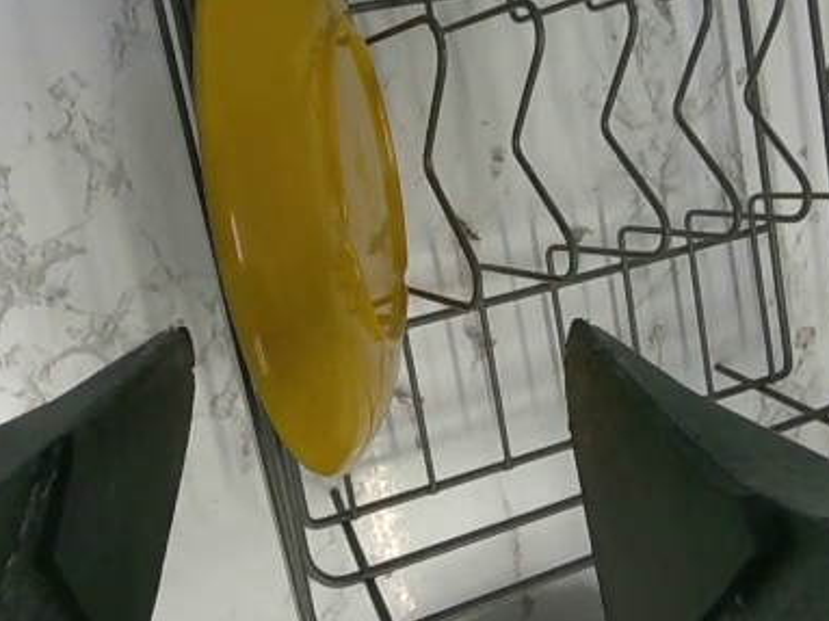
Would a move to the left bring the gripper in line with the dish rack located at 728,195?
nope
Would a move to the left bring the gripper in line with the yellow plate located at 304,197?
yep
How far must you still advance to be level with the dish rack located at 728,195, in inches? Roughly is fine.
6 inches
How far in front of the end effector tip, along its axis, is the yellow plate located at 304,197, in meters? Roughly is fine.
0.03 meters
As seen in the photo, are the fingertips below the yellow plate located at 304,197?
yep
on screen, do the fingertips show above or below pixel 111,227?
below
